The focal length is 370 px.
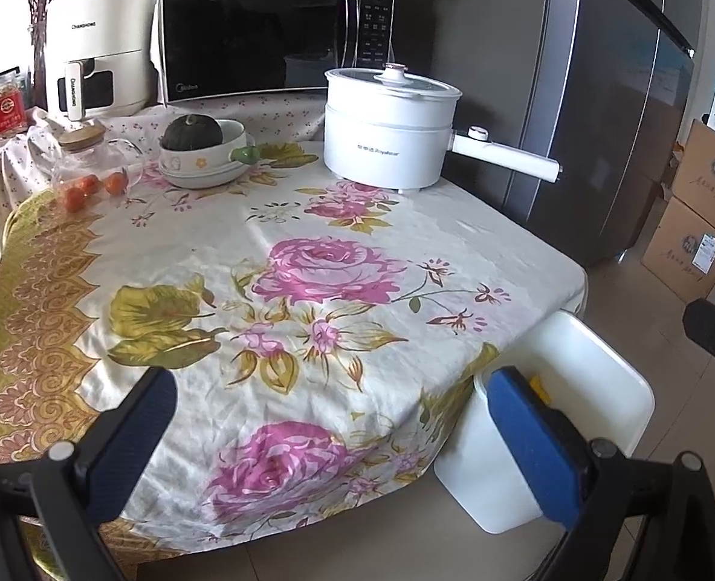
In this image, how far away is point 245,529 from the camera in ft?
1.05

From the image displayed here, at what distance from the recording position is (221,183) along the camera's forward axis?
559mm

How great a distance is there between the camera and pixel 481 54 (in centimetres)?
64.3

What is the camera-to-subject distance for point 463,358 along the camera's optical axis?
0.34m

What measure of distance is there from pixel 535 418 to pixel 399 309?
0.30 meters

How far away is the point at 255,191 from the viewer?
562 mm

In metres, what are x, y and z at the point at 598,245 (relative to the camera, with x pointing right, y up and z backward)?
(0.730, 0.122, -0.944)

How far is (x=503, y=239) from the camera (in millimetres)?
531

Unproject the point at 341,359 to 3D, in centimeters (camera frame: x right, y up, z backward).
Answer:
(-1.4, -6.3, -33.6)

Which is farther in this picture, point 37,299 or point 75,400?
point 37,299

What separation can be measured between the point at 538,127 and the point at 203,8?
0.64 meters

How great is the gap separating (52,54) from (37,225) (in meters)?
0.38

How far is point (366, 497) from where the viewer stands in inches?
15.07

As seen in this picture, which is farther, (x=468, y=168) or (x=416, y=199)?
(x=468, y=168)

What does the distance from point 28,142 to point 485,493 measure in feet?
3.29

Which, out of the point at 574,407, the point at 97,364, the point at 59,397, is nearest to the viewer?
the point at 59,397

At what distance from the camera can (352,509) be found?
0.50m

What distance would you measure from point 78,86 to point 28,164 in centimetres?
19.5

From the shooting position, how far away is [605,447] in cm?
6.9

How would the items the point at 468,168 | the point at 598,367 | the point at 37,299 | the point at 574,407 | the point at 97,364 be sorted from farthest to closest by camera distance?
the point at 468,168, the point at 574,407, the point at 598,367, the point at 37,299, the point at 97,364

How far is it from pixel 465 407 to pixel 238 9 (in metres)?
0.72

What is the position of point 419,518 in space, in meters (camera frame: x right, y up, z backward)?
(0.102, -0.357, -0.497)

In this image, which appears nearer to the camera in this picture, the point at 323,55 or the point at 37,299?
the point at 37,299
